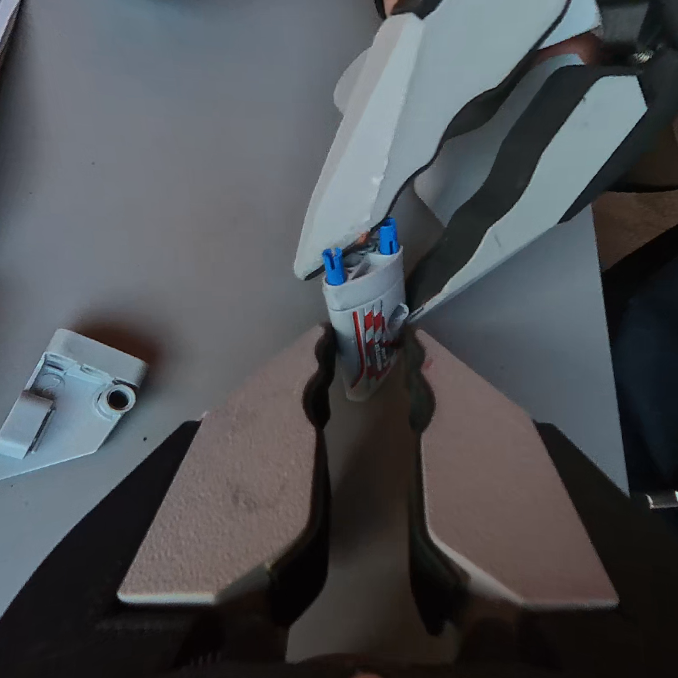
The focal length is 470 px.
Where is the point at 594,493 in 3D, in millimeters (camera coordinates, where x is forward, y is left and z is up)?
(74, -43, -26)

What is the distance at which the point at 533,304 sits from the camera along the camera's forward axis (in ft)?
0.627

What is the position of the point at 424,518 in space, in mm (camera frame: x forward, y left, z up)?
(72, -14, -29)

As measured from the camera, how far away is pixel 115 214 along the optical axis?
157 millimetres

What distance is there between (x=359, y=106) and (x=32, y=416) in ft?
0.364

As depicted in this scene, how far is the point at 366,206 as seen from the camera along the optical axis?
12.2 centimetres

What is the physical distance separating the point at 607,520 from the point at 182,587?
0.064 metres

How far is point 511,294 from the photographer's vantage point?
190 mm

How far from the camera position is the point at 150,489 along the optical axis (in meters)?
0.080

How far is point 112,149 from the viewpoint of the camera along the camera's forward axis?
0.165m

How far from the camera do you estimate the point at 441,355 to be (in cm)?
11.4

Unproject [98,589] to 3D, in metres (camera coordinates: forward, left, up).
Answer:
(0.065, 0.032, -0.035)

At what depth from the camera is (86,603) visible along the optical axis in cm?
6.3

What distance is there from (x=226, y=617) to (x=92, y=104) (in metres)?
0.168

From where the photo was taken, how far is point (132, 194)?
161 millimetres
